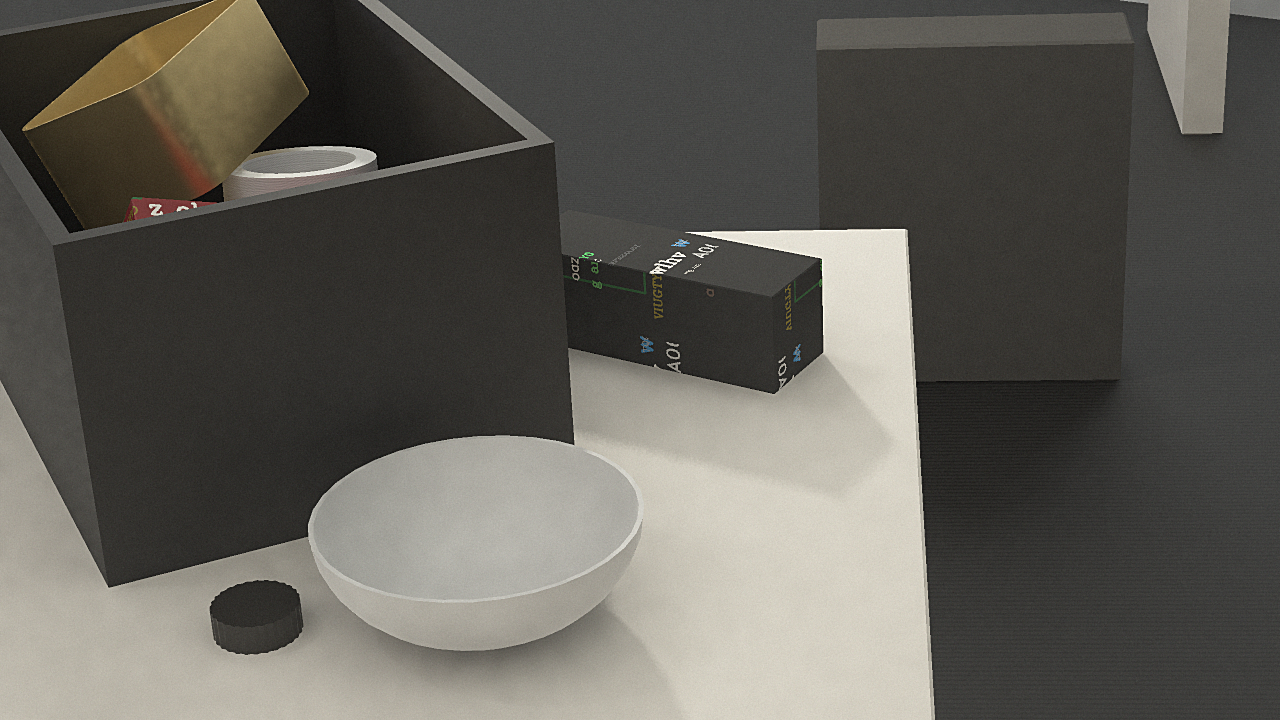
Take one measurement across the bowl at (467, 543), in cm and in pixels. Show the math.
Real span ≈ 18.8 cm
Edge pixels: (310, 543), (637, 543)
Apparent span = 637 - 310 = 327 px
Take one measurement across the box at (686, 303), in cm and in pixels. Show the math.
Real span ≈ 9.7 cm
Edge pixels: (674, 371), (700, 235)
Apparent span = √((700 - 674)² + (371 - 235)²) = 138 px
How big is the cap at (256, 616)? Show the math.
Real span ≈ 5.0 cm
Edge pixels: (211, 623), (301, 610)
Apparent span = √((301 - 211)² + (623 - 610)²) = 91 px
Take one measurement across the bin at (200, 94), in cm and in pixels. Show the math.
Real span ≈ 18.0 cm
Edge pixels: (57, 184), (281, 44)
Apparent span = √((281 - 57)² + (184 - 44)²) = 264 px
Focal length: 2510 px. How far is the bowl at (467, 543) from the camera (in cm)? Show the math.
Depth = focal length · real span / apparent span = 2510 · 18.8 / 327 = 144.3 cm
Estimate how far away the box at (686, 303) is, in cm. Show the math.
Depth = focal length · real span / apparent span = 2510 · 9.7 / 138 = 176.4 cm
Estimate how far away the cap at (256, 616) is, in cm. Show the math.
Depth = focal length · real span / apparent span = 2510 · 5.0 / 91 = 137.9 cm
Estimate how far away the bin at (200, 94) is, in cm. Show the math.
Depth = focal length · real span / apparent span = 2510 · 18.0 / 264 = 171.1 cm
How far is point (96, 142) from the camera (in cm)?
161.6
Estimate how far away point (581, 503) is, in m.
1.476
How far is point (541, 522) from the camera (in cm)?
148.6
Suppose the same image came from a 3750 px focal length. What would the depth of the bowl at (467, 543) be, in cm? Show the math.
Depth = focal length · real span / apparent span = 3750 · 18.8 / 327 = 215.6 cm
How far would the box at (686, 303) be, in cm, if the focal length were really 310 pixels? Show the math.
Depth = focal length · real span / apparent span = 310 · 9.7 / 138 = 21.8 cm
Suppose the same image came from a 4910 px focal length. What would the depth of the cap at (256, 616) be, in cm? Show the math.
Depth = focal length · real span / apparent span = 4910 · 5.0 / 91 = 269.8 cm
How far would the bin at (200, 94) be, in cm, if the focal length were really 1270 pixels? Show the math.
Depth = focal length · real span / apparent span = 1270 · 18.0 / 264 = 86.6 cm
